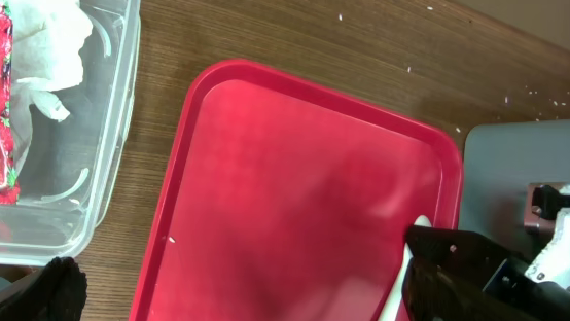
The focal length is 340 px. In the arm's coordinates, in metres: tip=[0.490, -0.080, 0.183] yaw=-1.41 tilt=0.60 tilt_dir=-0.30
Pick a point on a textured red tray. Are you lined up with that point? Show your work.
Textured red tray: at (307, 172)
Where the gripper would land if lowered vertically: (176, 213)
Gap right in the image ≈ 0.118 m
Gap up in the image ≈ 0.037 m
Image right, in the arm's axes = (cos(yaw), sin(yaw)) = (cos(-1.41), sin(-1.41)) = (0.160, -0.987)
Image up, in the arm's axes = (-sin(yaw), cos(yaw)) = (0.987, 0.160)
Move = gap right × image right + gap up × image up = 0.118 × (0.160, -0.987) + 0.037 × (0.987, 0.160) = (0.055, -0.111) m
Goal = tip + move = (0.490, -0.080) + (0.055, -0.111) = (0.545, -0.191) m
Distance to move = √(0.055² + (-0.111)²) = 0.124 m
Lined up (within 0.02 m)? 0.124 ≥ 0.02, so no
